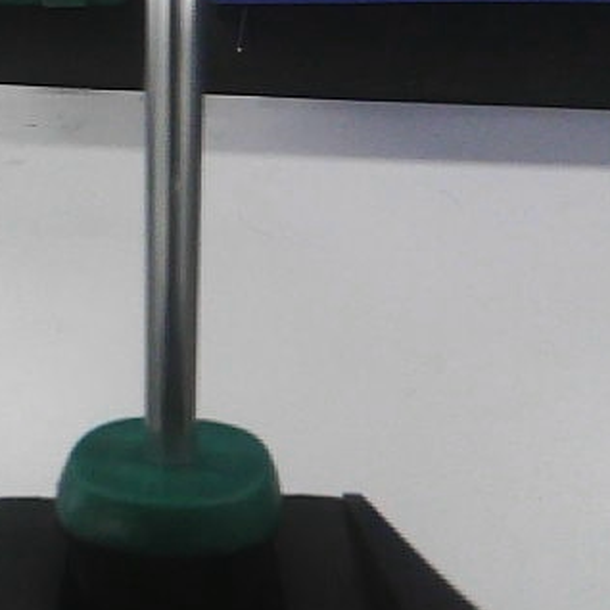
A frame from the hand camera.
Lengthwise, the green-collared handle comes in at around 2.2 cm.
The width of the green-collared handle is 1.2 cm.
